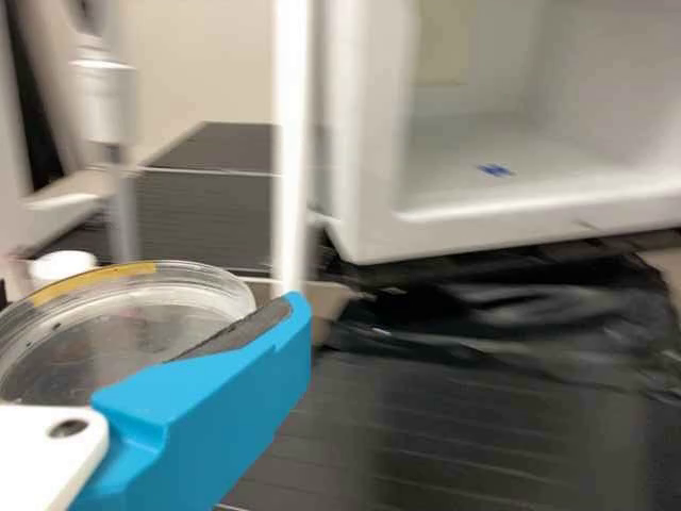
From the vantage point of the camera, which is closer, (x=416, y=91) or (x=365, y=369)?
(x=365, y=369)

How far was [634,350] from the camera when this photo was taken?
1.164 feet

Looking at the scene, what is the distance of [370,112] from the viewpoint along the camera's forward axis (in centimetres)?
30.5

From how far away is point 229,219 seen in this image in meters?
0.539

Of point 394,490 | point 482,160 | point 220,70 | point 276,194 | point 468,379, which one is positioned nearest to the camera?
point 394,490

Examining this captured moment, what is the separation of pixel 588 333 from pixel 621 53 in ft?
0.920

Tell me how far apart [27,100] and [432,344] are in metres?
1.091

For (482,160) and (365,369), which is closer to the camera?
(365,369)

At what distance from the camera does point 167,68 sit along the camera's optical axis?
3.225 feet

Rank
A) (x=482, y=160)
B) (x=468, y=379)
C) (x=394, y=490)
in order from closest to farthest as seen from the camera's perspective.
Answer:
(x=394, y=490) < (x=468, y=379) < (x=482, y=160)

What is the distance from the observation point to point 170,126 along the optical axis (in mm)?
1048

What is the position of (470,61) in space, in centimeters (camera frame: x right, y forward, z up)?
(15.4, 57.0, 22.9)

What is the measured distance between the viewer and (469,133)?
0.538 m

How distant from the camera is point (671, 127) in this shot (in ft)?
1.356

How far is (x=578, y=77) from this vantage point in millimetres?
520

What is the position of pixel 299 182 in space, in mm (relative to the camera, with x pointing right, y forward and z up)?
(-31, 361, 54)

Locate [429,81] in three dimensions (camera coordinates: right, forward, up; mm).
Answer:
(105, 574, 206)

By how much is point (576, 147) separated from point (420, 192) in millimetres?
221

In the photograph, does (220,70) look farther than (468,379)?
Yes

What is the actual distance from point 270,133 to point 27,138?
0.641 meters

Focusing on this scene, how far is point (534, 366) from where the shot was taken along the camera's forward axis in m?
0.340

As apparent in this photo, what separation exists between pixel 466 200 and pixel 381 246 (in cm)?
8.2

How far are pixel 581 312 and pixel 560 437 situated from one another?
0.137 meters
